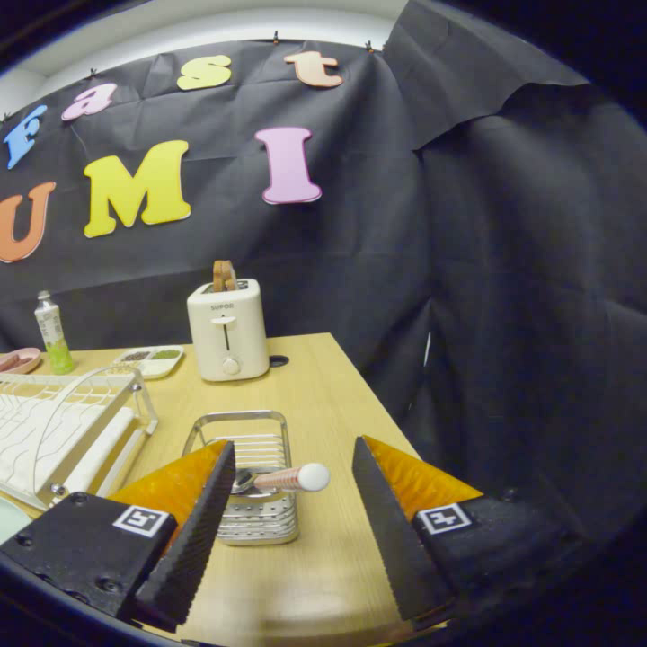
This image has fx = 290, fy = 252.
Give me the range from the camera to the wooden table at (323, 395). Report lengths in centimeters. The camera is 41.8 centimeters from the wooden table at (323, 395).
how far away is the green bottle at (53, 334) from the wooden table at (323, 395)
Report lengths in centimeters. 59.8 centimeters or so.
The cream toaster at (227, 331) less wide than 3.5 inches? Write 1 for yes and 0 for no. 0
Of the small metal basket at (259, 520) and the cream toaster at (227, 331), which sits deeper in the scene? The cream toaster, by depth.
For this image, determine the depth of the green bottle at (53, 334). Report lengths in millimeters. The camera is 477 millimeters from the green bottle at (53, 334).
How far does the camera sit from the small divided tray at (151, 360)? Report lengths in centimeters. Approximately 56.7 centimeters.
